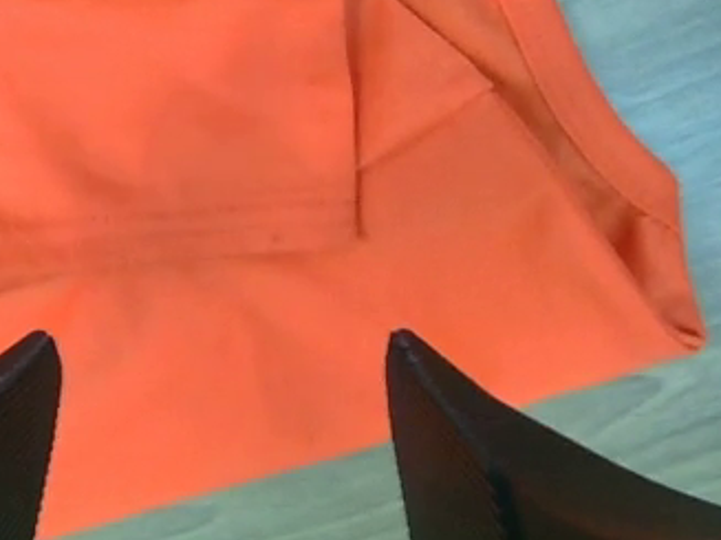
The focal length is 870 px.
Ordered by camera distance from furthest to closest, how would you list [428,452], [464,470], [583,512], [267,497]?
[267,497] → [428,452] → [464,470] → [583,512]

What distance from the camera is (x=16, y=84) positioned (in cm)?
25.3

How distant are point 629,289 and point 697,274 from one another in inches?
1.15

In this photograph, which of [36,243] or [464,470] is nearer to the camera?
[464,470]

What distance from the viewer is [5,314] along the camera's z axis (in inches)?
11.01

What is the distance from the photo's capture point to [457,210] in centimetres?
25.4

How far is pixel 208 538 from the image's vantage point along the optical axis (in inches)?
12.04

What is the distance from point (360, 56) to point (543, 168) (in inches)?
2.34

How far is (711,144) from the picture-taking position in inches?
9.85

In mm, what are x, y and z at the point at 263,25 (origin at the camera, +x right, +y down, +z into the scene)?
(-27, -68, 236)

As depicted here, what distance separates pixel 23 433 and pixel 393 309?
15.6 cm

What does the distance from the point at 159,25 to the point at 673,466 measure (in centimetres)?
20.7

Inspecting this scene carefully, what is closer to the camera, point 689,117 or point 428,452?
point 428,452

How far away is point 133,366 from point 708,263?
0.180 m

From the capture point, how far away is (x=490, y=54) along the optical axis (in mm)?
241

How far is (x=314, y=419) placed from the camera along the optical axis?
11.30 inches

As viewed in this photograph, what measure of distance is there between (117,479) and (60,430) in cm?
2.7

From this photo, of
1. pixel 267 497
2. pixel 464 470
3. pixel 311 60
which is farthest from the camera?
pixel 267 497

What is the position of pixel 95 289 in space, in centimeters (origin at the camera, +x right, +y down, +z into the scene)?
(-8.6, 0.7, 27.5)

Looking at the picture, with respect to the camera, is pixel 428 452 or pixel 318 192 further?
pixel 318 192

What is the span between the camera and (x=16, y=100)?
0.833 ft

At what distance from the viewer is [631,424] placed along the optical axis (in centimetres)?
28.1

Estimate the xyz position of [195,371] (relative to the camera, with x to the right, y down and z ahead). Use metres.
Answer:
(-0.055, 0.033, 0.284)
